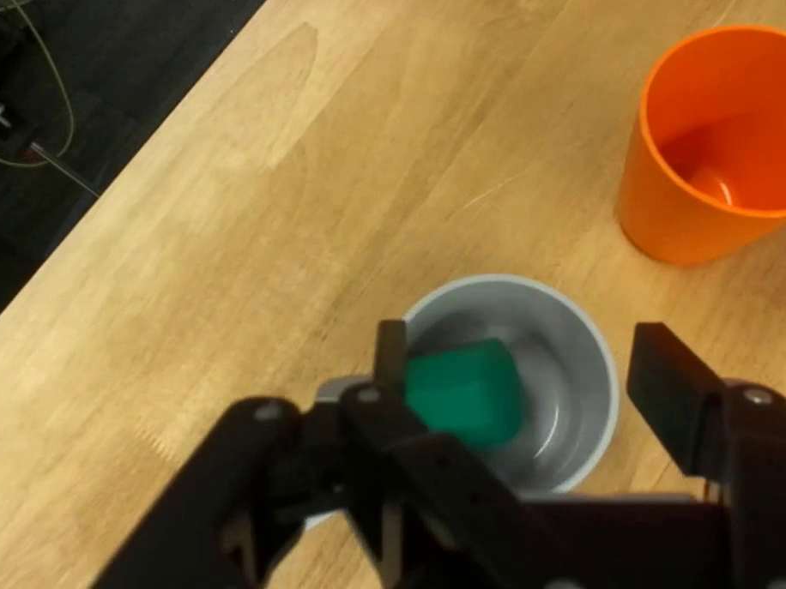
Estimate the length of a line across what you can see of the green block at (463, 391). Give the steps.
Actual span ≈ 4.0 cm
Endpoints: (453, 349), (478, 449)
Apparent span = √((478 - 453)² + (449 - 349)²) = 103 px
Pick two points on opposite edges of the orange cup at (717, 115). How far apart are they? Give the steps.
Actual span ≈ 7.8 cm
Endpoints: (680, 41), (775, 229)
Apparent span = √((775 - 680)² + (229 - 41)²) = 211 px
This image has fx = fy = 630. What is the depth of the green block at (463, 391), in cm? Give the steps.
Depth = focal length × actual span / apparent span = 630 × 4.0 / 103 = 24.5 cm
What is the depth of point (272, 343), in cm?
30.2
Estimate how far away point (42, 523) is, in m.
0.287
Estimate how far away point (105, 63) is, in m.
1.275
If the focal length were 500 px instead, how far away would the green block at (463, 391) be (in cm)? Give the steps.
Depth = focal length × actual span / apparent span = 500 × 4.0 / 103 = 19.4 cm
